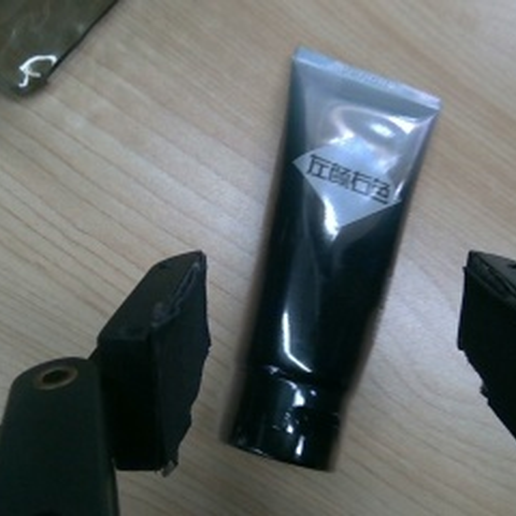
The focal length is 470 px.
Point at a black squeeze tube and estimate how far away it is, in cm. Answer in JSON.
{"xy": [334, 267], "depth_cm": 14.6}
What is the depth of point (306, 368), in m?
0.141
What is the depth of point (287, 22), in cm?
18.9
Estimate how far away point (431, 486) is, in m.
0.161
